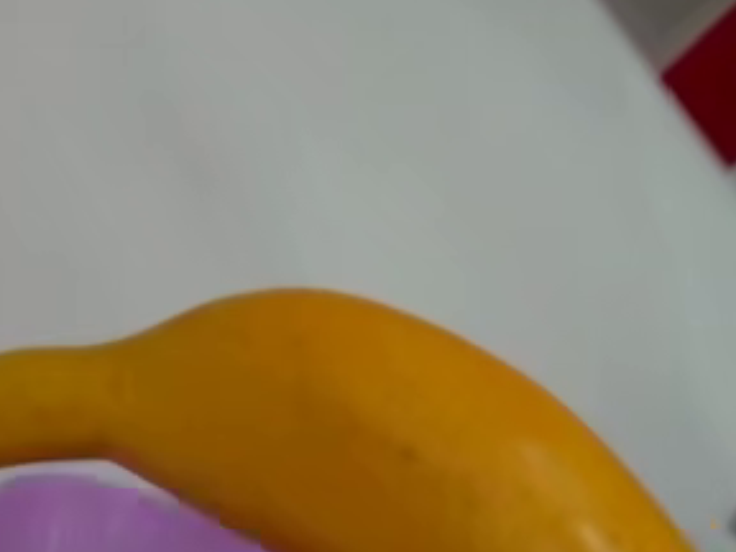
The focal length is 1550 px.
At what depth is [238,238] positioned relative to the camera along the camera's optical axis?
0.488 meters

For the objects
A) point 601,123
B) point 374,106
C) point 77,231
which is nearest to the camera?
point 77,231

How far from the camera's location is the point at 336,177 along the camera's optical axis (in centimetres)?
55.0

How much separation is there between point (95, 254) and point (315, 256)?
0.306 feet

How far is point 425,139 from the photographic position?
2.013ft

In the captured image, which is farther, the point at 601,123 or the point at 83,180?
the point at 601,123

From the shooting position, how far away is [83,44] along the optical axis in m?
0.501

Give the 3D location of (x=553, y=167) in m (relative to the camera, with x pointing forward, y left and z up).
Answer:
(0.672, -0.080, 0.047)

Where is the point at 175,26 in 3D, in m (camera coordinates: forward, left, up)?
(0.544, 0.068, 0.088)

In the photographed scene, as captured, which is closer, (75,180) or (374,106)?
(75,180)

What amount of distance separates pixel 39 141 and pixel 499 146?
0.249 meters

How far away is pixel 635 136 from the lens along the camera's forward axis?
75.6 centimetres

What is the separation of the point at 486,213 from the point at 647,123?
0.655 ft

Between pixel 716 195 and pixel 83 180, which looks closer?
pixel 83 180

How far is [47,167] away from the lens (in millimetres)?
448

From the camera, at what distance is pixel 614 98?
77.0cm

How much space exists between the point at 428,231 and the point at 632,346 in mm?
104

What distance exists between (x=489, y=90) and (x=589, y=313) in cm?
12.5

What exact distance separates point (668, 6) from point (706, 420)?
117.3 cm

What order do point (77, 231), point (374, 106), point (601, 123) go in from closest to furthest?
1. point (77, 231)
2. point (374, 106)
3. point (601, 123)

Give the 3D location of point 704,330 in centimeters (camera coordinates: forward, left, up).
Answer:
(66.6, -14.2, -2.3)

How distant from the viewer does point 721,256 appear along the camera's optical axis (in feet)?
2.393

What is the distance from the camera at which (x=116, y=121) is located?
1.592 feet
